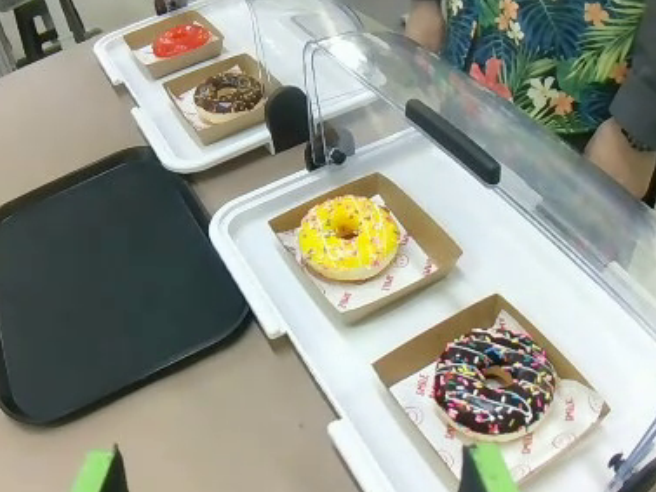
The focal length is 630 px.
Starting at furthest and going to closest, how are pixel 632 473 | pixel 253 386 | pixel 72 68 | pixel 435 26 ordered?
pixel 72 68
pixel 435 26
pixel 253 386
pixel 632 473

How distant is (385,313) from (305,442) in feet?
0.45

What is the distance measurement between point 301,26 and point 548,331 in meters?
0.38

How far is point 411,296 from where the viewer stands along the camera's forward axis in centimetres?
55.5

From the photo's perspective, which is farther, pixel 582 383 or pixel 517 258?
pixel 517 258

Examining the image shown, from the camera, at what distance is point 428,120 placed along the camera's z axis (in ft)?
1.35

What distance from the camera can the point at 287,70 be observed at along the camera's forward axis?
698 millimetres

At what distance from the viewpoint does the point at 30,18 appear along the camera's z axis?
8.103 feet

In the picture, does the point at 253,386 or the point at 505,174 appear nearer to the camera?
the point at 505,174

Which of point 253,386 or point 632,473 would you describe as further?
point 253,386

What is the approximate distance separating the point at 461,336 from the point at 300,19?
357mm

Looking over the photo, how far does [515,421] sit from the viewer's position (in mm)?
423

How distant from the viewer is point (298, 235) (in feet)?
1.92

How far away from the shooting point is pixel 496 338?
47.0 centimetres

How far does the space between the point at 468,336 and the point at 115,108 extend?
615 mm

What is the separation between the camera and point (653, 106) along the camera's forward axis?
0.56 metres

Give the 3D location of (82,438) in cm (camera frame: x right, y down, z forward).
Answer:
(-20.6, 16.4, 48.7)

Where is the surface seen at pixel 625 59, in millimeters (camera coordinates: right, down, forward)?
(326, -202, 613)

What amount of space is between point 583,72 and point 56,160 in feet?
2.18

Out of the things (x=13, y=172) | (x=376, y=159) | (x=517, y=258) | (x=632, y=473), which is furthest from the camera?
(x=13, y=172)

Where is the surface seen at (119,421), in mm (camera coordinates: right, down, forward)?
(-175, 149, 497)

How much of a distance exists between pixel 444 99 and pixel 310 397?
25.7 centimetres

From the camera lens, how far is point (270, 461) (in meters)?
0.46
